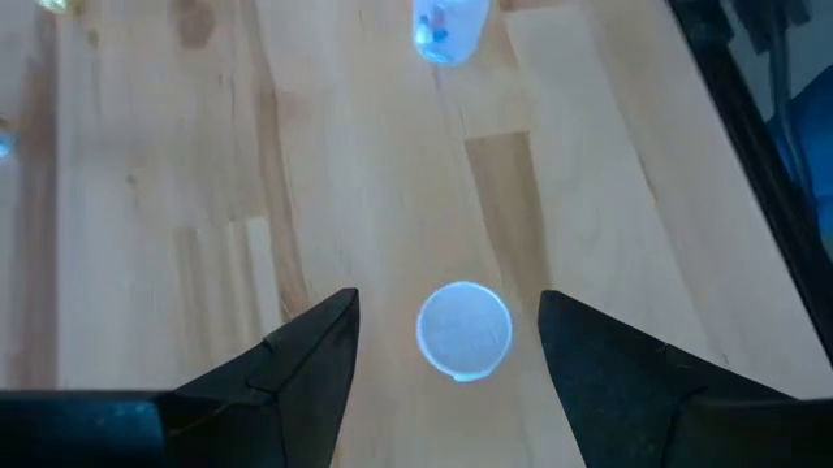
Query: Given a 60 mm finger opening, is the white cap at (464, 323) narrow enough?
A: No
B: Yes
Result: B
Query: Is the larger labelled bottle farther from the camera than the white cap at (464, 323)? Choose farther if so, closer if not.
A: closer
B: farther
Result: B
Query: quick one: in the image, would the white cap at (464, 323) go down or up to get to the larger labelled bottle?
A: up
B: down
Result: A
